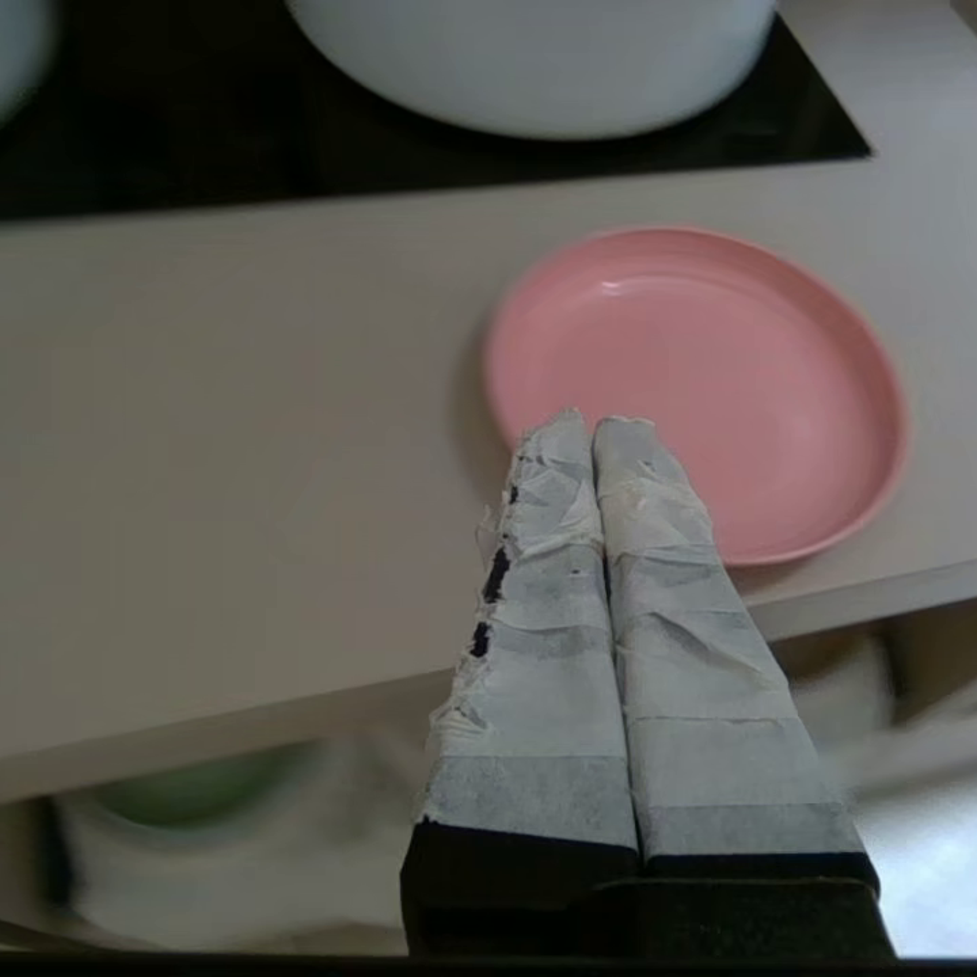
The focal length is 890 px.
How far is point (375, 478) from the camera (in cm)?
39.2
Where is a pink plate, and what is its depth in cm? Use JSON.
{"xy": [669, 327], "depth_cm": 45.5}
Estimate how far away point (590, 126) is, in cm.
50.6
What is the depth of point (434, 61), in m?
0.482
